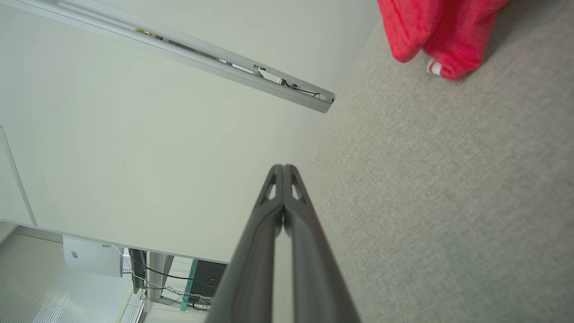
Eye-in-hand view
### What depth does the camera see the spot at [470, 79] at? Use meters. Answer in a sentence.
The estimated depth of the spot at [470, 79] from the camera is 0.144 metres.

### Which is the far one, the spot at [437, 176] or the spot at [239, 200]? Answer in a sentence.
Seen from the camera, of the spot at [437, 176] and the spot at [239, 200] the further one is the spot at [239, 200].

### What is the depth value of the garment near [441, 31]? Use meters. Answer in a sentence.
The garment near [441, 31] lies at roughly 0.144 metres from the camera.

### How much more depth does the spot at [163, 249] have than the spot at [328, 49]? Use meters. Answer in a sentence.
How much farther the spot at [163, 249] is than the spot at [328, 49] from the camera: 0.489 metres.

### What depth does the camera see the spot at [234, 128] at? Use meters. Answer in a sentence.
Along the camera's viewing axis, the spot at [234, 128] is 0.741 metres out.

